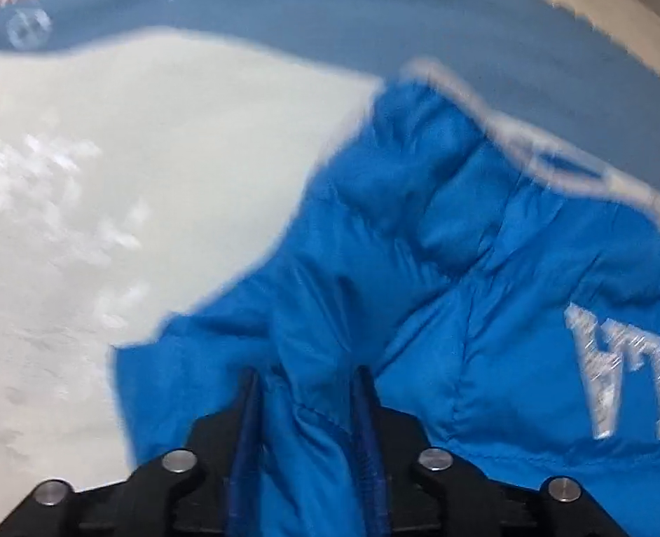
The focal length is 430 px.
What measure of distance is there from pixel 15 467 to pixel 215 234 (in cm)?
13.3

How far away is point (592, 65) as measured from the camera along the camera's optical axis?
0.350 metres

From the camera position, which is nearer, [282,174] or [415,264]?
[415,264]

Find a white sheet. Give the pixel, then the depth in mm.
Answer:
[24, 211], 163 mm

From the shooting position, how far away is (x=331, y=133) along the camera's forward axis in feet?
0.700

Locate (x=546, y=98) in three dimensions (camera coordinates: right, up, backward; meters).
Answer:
(0.170, 0.130, -0.283)

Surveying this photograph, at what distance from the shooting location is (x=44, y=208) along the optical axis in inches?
6.54

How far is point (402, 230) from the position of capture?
0.514 feet

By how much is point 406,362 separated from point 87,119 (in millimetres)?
192

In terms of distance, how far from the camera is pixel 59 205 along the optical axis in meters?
0.168

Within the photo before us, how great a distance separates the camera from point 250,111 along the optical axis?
0.208 meters

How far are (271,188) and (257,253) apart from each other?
0.034m

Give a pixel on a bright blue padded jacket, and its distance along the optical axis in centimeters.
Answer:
[515, 282], 16.4 centimeters

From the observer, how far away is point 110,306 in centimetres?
15.9

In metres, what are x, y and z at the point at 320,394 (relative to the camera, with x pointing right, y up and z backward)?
(-0.002, -0.036, -0.119)

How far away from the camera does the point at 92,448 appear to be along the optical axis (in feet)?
0.443

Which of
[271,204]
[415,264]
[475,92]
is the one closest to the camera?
[415,264]

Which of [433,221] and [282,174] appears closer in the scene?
[433,221]

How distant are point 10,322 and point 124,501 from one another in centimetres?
13.4
